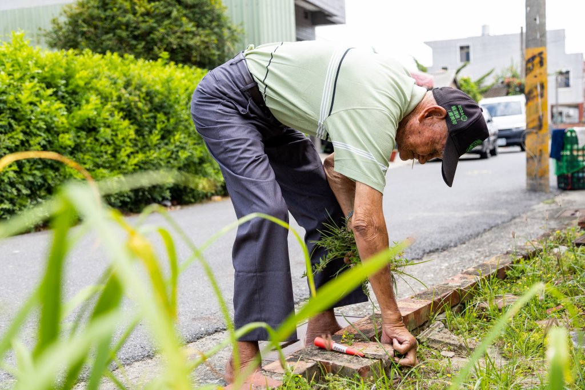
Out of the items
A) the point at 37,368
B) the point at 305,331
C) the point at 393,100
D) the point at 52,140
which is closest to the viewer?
the point at 37,368

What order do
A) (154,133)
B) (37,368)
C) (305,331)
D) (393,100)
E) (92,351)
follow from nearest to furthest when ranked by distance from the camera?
1. (37,368)
2. (393,100)
3. (92,351)
4. (305,331)
5. (154,133)

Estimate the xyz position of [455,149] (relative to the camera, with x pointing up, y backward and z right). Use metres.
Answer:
(0.18, -2.37, 0.66)

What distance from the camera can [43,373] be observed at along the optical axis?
1.67ft

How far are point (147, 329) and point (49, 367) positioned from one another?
2564 millimetres

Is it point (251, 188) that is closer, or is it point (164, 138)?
point (251, 188)

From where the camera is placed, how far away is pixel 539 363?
6.86 ft

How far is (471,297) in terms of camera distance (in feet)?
9.75

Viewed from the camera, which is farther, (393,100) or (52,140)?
(52,140)

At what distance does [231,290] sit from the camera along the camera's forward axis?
390cm

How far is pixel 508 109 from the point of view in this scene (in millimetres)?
20859

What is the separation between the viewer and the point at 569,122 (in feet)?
170

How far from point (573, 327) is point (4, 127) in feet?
19.4

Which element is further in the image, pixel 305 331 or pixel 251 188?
pixel 305 331

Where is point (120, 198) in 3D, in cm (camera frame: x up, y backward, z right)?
(-5, -773, -227)

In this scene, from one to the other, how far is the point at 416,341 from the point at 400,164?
15.4 m

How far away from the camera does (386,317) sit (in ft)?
7.37

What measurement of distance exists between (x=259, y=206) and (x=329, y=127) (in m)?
0.40

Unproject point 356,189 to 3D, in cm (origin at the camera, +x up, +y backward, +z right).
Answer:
(2, -214, 24)

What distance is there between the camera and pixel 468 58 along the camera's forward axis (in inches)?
1928

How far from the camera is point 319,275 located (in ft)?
9.11

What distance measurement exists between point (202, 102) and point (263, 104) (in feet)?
0.86

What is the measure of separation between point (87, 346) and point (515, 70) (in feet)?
153
